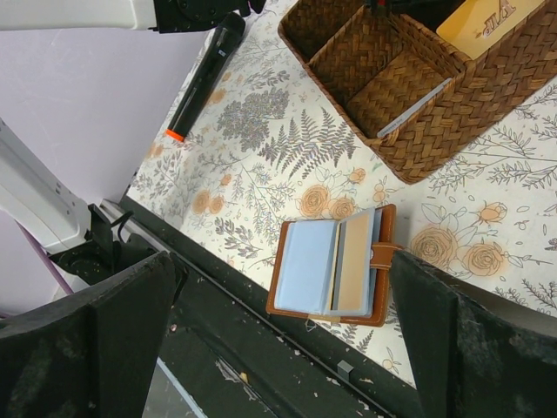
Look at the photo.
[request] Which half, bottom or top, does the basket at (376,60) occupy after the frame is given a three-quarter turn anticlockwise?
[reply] bottom
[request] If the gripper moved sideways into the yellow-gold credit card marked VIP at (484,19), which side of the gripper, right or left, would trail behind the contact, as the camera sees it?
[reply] left
